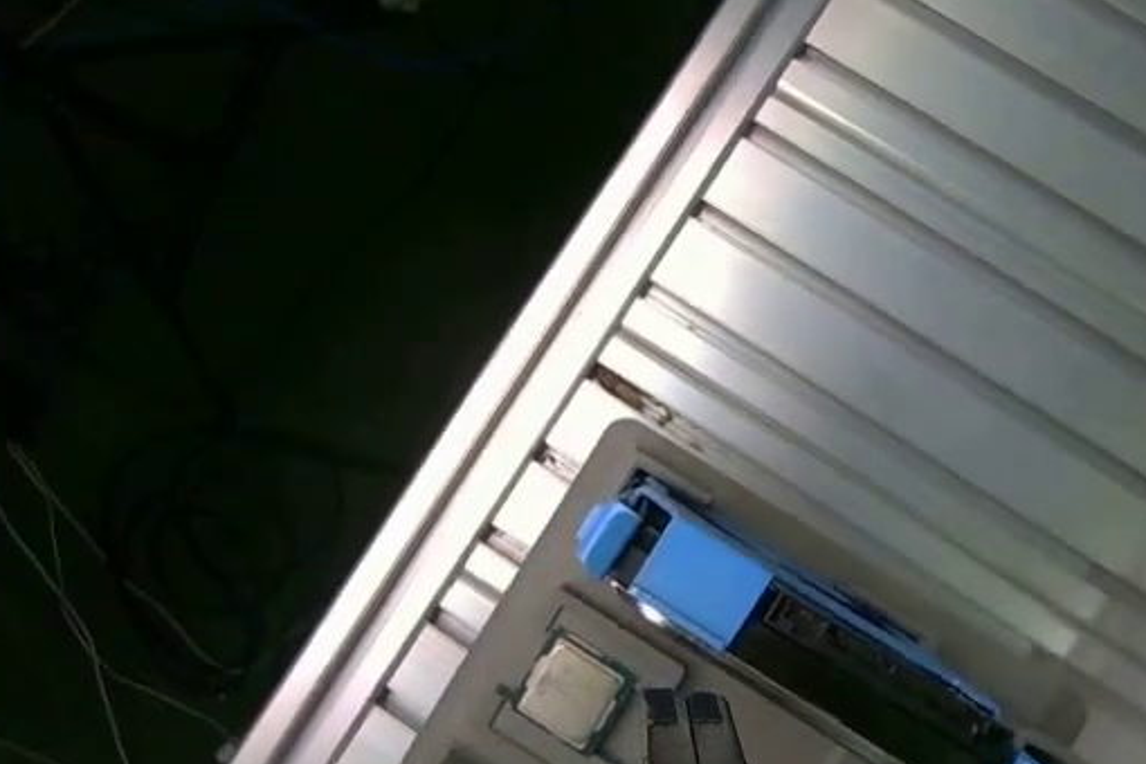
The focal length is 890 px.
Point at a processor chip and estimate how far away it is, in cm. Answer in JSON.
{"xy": [569, 693], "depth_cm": 33.8}
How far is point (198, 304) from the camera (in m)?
1.231
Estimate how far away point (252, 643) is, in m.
1.212
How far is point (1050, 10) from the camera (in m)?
0.365
